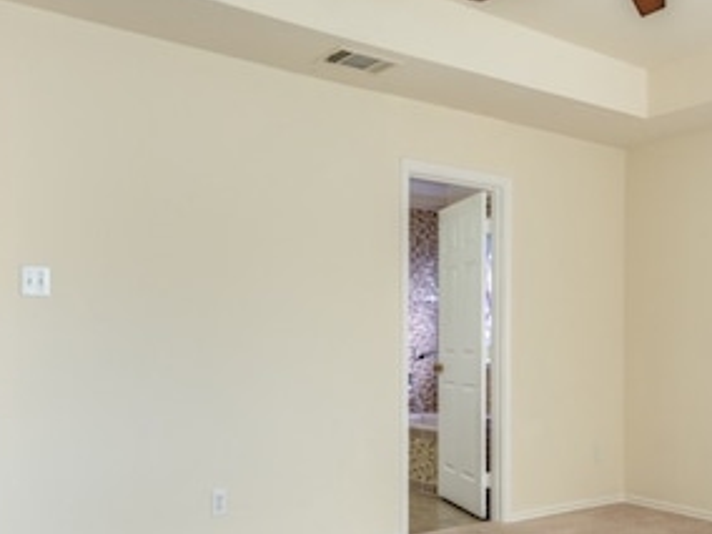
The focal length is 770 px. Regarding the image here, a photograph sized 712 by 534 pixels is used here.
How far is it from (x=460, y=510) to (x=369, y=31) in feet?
9.90

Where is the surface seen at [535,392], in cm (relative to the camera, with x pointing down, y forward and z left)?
(79, 473, -112)

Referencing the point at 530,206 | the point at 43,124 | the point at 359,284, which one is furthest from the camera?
the point at 530,206

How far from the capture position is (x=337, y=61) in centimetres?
369

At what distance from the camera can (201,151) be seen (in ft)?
11.7

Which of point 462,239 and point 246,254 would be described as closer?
point 246,254

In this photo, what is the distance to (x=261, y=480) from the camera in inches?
143

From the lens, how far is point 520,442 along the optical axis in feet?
15.2

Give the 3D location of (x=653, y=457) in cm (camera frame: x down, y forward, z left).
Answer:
(127, 495, -196)

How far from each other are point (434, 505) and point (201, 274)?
2.51 meters

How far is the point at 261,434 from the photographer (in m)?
3.64

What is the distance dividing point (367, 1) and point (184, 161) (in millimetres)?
1063

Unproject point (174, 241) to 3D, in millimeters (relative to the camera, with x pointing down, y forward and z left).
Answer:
(-99, 3459, 800)

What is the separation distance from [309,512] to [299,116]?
1.96 meters

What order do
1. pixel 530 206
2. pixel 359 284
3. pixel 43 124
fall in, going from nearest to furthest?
1. pixel 43 124
2. pixel 359 284
3. pixel 530 206

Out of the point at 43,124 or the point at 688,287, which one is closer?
the point at 43,124

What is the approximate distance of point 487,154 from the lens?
459cm

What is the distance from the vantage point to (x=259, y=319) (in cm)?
368

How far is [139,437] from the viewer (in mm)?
3305

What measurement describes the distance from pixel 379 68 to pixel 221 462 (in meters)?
2.01

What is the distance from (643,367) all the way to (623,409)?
0.33 metres

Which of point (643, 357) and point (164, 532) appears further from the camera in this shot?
point (643, 357)

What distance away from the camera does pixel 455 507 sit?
4947 millimetres
